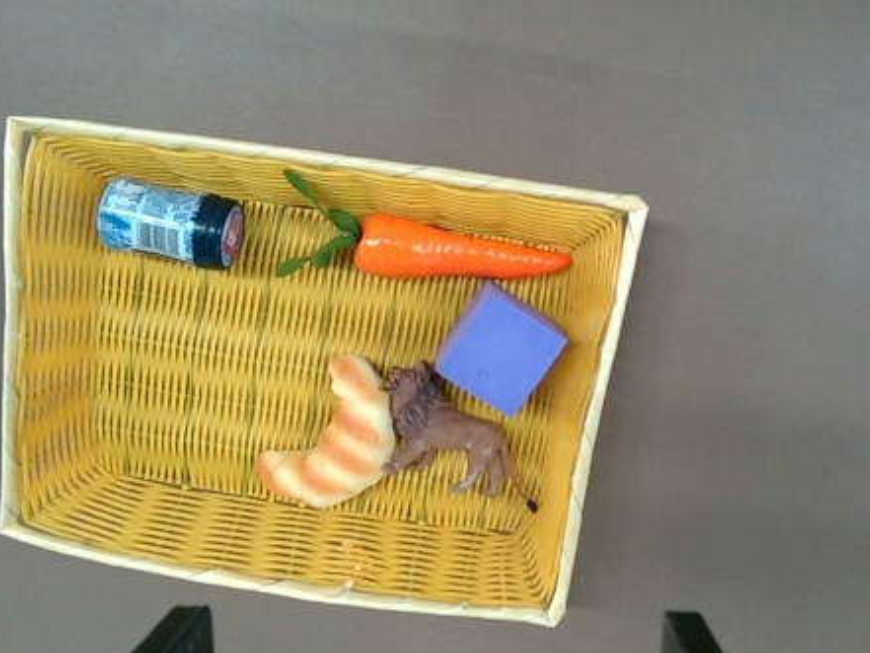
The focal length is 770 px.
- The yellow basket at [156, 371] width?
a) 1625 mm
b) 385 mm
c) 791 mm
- b
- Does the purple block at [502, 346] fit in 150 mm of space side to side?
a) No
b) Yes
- b
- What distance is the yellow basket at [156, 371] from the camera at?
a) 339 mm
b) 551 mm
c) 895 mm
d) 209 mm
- b
